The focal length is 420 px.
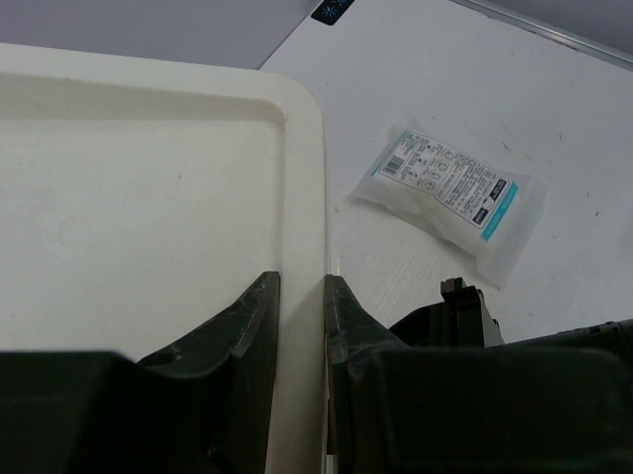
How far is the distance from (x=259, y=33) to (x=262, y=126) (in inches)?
14.01

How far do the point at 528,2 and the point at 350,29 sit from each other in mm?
234

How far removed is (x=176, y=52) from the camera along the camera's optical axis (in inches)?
15.15

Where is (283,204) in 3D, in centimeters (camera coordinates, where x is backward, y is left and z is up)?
(-15.3, 1.2, 1.2)

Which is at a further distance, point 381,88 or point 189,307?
point 381,88

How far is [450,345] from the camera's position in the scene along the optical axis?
184 millimetres

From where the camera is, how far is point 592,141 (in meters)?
0.437

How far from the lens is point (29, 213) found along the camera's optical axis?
0.535 feet

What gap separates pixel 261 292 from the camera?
4.83 inches

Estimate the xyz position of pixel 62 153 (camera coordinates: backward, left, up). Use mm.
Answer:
(-170, 103, 34)

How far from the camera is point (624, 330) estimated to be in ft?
0.478

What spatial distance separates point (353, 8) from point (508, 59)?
0.652 ft

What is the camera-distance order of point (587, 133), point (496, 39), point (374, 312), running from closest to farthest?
point (374, 312)
point (587, 133)
point (496, 39)

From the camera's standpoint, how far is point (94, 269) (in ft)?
0.514

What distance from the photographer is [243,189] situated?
0.167 meters

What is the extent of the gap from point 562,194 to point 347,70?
0.887 feet

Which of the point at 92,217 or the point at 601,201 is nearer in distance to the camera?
the point at 92,217

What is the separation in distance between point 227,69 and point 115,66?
43mm

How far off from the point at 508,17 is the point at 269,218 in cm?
51.4

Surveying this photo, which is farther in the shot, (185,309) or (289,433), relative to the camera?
(185,309)

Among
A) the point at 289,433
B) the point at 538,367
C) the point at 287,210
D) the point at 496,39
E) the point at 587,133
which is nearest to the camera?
the point at 538,367

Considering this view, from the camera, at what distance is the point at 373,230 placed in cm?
41.6

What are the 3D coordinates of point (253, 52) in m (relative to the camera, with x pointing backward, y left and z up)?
(-0.484, 0.073, 0.213)
